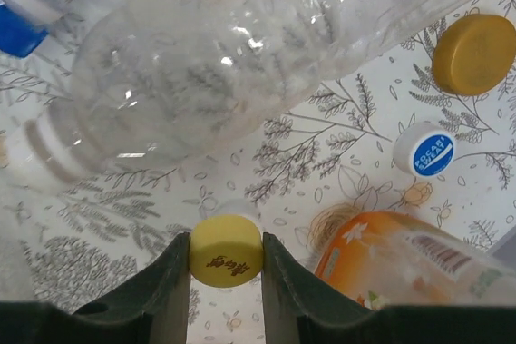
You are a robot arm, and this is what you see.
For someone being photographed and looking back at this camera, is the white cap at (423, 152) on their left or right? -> Left.
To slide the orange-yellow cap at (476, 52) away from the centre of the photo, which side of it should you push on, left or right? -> Left.
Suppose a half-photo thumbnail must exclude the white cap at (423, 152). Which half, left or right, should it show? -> Left.
